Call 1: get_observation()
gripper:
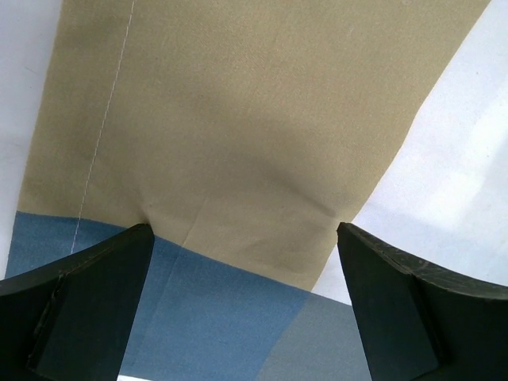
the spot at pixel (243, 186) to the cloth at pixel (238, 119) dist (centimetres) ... 3.1
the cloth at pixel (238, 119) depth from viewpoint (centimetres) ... 12.9
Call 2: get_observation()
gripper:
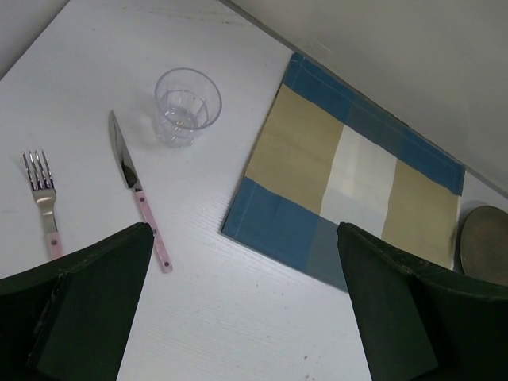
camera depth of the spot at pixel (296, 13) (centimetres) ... 53.4
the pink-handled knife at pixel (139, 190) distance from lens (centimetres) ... 41.7
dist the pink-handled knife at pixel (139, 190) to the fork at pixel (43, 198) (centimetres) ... 11.0
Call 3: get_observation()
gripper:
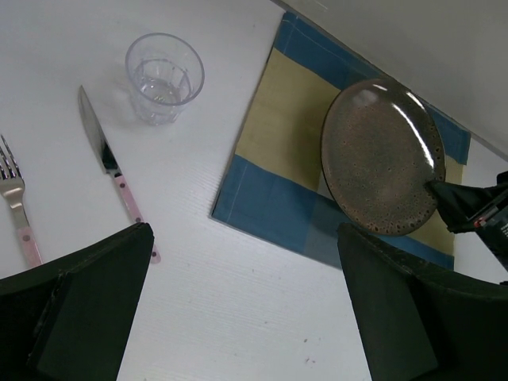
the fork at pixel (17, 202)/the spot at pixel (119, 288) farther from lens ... fork at pixel (17, 202)
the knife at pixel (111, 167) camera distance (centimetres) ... 37.5
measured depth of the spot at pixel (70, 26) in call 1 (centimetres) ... 10.9
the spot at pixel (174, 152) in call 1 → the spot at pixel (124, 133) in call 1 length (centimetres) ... 2.1
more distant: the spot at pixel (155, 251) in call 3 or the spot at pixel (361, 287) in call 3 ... spot at pixel (155, 251) in call 3
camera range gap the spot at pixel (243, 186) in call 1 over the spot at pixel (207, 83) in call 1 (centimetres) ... 2.0
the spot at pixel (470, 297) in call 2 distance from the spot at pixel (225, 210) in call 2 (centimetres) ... 40.9
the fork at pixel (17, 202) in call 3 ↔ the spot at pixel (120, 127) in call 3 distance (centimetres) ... 14.0
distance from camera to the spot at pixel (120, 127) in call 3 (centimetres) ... 38.8
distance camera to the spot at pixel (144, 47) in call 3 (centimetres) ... 33.8
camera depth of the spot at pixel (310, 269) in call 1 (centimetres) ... 16.6
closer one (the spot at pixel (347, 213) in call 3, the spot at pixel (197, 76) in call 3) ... spot at pixel (197, 76) in call 3
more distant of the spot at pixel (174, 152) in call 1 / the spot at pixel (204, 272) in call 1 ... spot at pixel (204, 272) in call 1
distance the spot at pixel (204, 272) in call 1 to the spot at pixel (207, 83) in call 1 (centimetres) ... 9.1
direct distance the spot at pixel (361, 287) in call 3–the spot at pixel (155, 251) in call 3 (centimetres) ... 31.2
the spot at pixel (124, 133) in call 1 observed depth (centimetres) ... 12.6
